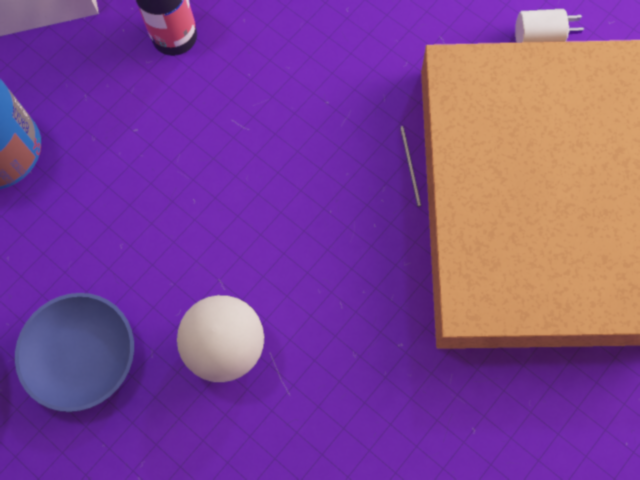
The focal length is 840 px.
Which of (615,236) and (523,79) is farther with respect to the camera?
(523,79)

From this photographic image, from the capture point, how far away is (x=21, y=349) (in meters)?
0.67

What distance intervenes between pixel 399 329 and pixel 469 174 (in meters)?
0.14

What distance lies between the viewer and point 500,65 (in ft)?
2.32

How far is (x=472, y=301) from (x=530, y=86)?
0.633 feet

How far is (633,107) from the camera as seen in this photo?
0.69 m

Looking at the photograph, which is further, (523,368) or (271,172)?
(271,172)

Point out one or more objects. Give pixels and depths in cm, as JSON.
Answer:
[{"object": "plug", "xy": [544, 26], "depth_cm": 73.4}, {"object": "ball", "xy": [220, 338], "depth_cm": 61.9}]

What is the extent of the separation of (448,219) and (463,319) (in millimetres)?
81

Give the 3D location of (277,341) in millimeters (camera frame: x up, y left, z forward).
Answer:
(-83, 35, 684)

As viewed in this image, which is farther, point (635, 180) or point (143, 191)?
point (143, 191)

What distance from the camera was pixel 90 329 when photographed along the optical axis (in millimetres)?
687

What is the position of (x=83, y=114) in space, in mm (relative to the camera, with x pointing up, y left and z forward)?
(113, 212, 753)

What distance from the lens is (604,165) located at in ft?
2.22

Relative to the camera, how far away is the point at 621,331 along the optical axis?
63.4 cm

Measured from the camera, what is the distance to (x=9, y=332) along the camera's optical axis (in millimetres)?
692

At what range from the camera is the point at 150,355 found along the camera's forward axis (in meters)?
0.68

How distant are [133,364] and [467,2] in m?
0.44
